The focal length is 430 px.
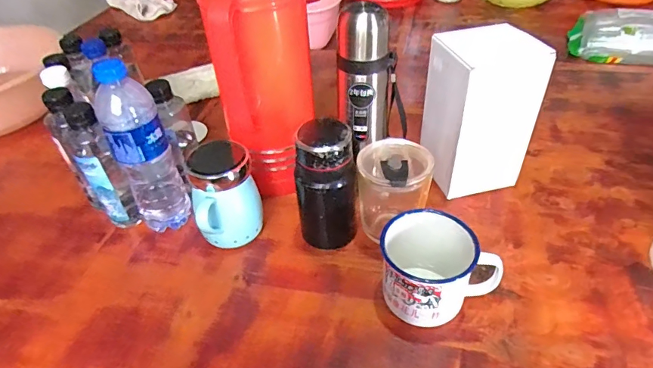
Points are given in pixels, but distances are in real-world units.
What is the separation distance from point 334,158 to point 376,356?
20.9 centimetres

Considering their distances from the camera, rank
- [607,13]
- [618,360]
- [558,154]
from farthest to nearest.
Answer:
1. [607,13]
2. [558,154]
3. [618,360]

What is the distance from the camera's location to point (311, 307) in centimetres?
48.7

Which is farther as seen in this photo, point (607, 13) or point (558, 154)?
point (607, 13)

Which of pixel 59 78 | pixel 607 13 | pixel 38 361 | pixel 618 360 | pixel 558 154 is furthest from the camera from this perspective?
pixel 607 13

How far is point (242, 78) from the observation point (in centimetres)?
50.0

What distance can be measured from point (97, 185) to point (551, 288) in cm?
56.3

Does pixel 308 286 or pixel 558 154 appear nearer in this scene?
pixel 308 286

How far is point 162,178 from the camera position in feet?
1.816

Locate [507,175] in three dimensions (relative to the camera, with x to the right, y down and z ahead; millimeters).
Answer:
(254, -12, 606)

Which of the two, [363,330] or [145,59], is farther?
[145,59]

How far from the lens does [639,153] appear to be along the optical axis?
646 millimetres

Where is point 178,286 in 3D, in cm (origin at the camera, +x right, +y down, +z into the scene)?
(-18.1, 12.5, 52.7)

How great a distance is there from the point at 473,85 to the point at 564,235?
229mm

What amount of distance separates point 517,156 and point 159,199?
19.04 inches

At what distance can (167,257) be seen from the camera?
56.5 cm

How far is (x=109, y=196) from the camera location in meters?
0.563

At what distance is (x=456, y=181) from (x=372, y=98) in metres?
0.164

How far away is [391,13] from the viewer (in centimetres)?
121.0

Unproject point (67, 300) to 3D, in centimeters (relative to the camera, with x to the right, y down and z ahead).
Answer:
(-31.6, 14.1, 52.6)

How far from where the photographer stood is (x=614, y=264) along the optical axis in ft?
1.671

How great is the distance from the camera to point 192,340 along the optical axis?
18.59 inches
